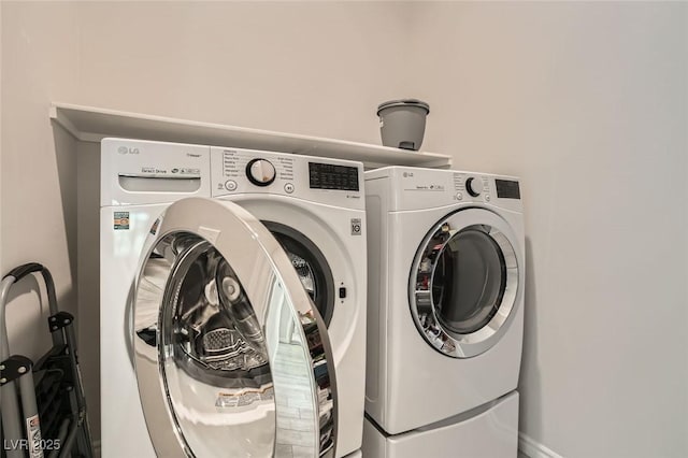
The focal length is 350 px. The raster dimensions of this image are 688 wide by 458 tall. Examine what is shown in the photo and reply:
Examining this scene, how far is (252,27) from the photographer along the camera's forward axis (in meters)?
1.57

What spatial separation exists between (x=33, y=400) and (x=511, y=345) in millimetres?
1283

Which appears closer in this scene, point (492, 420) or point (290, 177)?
point (290, 177)

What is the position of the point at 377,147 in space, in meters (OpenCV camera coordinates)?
(0.14, -0.33, 1.40)

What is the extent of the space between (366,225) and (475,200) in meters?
0.38

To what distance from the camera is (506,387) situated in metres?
1.21

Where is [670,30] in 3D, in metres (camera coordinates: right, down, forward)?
(0.91, -0.55, 0.97)

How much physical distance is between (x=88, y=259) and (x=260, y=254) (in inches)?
43.7

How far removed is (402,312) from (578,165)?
0.79 m

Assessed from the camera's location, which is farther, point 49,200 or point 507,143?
point 507,143

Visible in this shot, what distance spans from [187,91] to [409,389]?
4.56ft

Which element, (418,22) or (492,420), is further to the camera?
(418,22)

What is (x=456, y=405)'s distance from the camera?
1102mm

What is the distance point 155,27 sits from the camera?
138 centimetres

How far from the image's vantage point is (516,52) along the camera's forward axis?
1384 millimetres

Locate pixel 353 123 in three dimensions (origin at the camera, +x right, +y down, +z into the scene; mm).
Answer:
(48, -557, 1829)

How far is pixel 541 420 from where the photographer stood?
1273mm

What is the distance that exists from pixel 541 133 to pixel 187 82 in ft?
4.60

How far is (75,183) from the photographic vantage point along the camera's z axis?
1213 mm

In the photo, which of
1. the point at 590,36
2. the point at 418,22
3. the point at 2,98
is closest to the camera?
the point at 2,98

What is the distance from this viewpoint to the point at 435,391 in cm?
106

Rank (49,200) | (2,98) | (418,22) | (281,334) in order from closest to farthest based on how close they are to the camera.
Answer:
1. (281,334)
2. (2,98)
3. (49,200)
4. (418,22)

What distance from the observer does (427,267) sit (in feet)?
3.38
